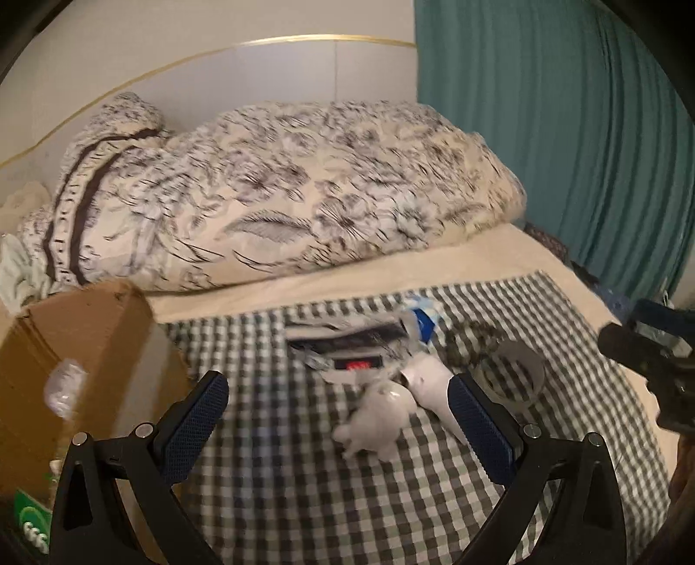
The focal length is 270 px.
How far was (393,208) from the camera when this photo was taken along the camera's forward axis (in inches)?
15.67

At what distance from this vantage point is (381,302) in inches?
13.76

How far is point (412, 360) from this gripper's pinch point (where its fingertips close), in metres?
0.133

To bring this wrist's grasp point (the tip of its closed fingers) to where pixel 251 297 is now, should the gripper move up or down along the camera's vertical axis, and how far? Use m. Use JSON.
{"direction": "up", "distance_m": 0.036}

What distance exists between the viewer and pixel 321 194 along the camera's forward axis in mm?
381

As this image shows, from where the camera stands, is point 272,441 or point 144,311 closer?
point 144,311

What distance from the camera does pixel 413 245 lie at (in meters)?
0.439

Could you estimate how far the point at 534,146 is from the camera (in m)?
1.013

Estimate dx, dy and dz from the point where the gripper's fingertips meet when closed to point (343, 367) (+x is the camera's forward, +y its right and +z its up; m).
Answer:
(0.132, 0.007, -0.034)

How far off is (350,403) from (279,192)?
0.298 m

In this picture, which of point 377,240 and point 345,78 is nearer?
point 377,240

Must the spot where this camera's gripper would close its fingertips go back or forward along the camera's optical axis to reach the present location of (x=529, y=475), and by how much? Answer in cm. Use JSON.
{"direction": "back", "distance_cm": 8.7}

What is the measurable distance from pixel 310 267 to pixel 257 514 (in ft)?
1.078

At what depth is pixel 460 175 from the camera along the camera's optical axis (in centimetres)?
46.1

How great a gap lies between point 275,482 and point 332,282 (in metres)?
0.282

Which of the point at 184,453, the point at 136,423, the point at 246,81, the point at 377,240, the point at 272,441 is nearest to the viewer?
the point at 184,453

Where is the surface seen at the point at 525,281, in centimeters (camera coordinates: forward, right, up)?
(36.0, 30.9, 2.7)

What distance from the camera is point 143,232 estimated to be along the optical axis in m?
0.308

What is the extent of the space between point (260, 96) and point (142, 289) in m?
0.881

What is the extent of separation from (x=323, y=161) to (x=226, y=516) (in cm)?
49.9

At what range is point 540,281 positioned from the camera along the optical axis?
350 mm

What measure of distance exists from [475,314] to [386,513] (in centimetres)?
26.3

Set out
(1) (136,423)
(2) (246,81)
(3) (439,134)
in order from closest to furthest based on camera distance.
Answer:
(1) (136,423) → (3) (439,134) → (2) (246,81)

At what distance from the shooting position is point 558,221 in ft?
4.476

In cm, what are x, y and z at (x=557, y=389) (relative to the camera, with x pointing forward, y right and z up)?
(21.8, 25.5, -10.5)

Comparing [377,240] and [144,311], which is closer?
[144,311]

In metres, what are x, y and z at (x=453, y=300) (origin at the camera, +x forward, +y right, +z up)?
(0.343, 0.160, -0.004)
